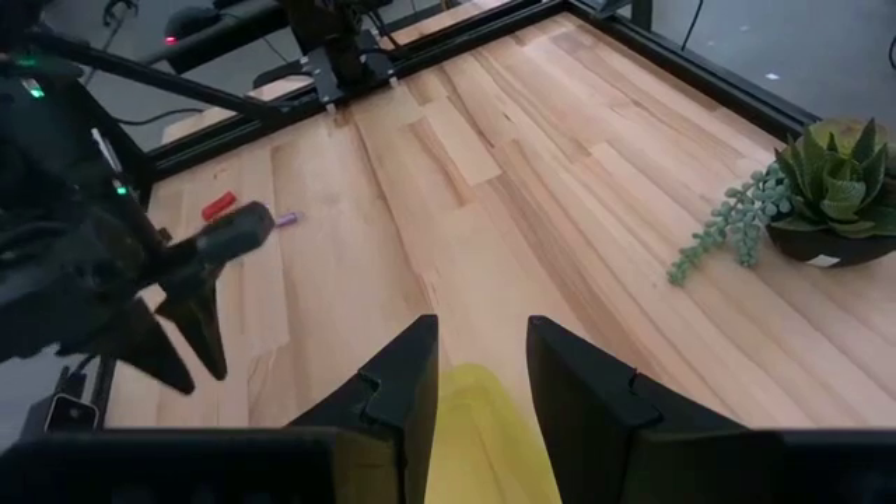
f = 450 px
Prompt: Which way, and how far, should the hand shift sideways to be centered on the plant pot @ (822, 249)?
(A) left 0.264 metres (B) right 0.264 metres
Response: (B)

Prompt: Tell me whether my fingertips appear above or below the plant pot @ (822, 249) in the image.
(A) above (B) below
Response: (B)

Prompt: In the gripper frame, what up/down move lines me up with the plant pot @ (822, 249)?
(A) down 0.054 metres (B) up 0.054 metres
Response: (A)

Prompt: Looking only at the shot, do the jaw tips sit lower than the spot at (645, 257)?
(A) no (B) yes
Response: (B)

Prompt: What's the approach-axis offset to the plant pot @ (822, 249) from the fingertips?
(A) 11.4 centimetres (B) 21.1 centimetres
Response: (B)

